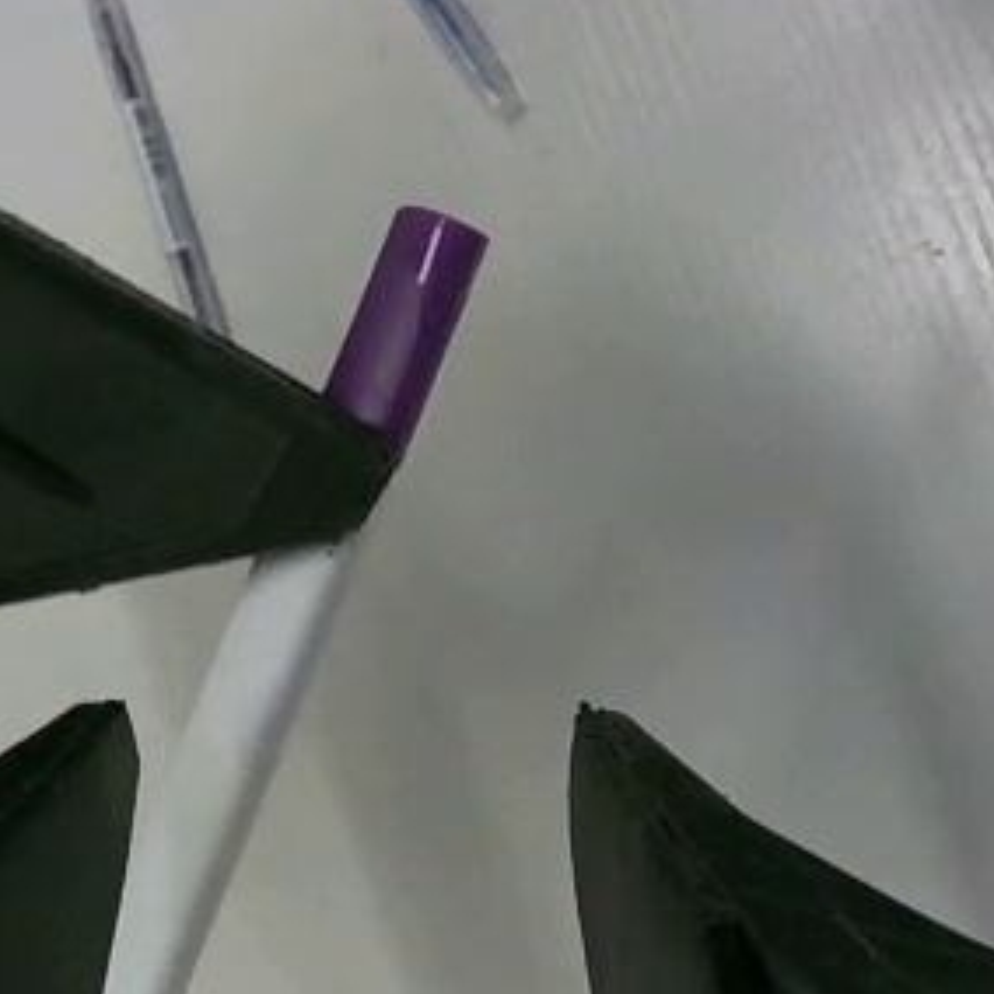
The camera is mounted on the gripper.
Along its longest axis, the purple cap @ (432, 257) measures 2.6 cm.
To grasp the purple cap @ (432, 257), the gripper must open about 1.2 cm.
Measured from the camera, the purple cap @ (432, 257) is 16.5 cm away.
